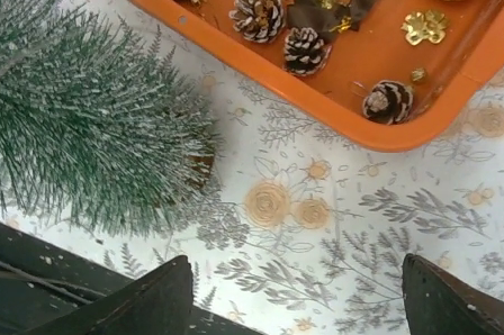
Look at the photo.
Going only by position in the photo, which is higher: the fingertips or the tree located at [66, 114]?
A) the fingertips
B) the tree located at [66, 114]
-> B
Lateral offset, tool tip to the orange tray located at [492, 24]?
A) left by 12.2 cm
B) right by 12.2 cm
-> B
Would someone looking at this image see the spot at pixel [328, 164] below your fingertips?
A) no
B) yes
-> A
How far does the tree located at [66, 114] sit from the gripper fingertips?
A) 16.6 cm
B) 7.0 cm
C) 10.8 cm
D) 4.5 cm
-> A
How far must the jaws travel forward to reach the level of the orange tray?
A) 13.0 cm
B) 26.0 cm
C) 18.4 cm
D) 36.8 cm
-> C
